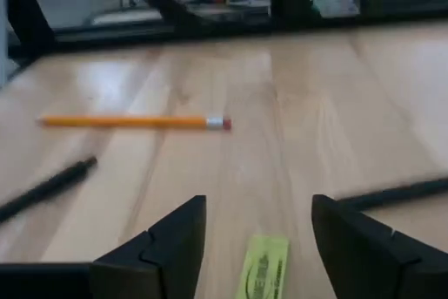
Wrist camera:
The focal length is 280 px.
### How far to the side of the end effector does the pencil at (91, 121) lie? Reply in plain English.
13.4cm left.

### How far does the hand need to go straight ahead to be even with the pencil at (91, 121)? Reply in plain English.
That'd be 14.7cm.

